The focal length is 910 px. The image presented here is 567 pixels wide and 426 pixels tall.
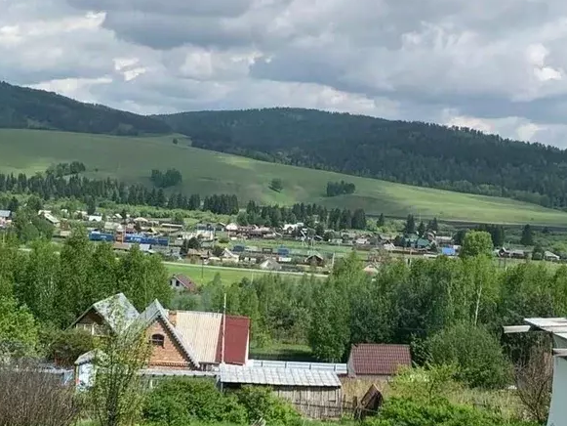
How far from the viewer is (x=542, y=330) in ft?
36.5

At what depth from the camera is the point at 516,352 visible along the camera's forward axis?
69.8 meters

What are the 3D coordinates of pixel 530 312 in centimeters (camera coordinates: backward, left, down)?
(-7703, -2106, 846)

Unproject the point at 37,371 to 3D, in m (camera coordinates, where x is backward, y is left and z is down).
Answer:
(-28.51, 7.80, 5.03)

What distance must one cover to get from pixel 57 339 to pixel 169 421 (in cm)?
2023

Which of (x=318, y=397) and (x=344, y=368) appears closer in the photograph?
(x=318, y=397)

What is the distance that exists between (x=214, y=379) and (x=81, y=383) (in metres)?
14.8

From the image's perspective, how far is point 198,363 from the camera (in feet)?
184

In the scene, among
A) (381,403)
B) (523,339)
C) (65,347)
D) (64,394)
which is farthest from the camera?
(523,339)

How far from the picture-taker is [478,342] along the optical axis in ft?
205

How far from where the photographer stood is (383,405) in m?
37.6

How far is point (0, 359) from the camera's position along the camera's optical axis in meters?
35.4

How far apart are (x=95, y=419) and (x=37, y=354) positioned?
16687mm

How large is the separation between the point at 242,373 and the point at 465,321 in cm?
3244

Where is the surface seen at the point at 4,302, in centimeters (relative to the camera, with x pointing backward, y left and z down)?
(-5405, 1669, 535)

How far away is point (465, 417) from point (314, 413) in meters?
13.0

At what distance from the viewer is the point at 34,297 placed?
235ft

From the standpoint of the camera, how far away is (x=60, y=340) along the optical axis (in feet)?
172

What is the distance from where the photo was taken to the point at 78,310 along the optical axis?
7071 cm

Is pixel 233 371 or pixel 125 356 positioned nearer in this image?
pixel 125 356

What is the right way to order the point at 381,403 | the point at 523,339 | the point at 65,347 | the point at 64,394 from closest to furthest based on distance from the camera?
the point at 64,394
the point at 381,403
the point at 65,347
the point at 523,339

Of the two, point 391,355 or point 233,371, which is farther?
point 391,355

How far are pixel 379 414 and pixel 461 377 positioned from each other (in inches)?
673
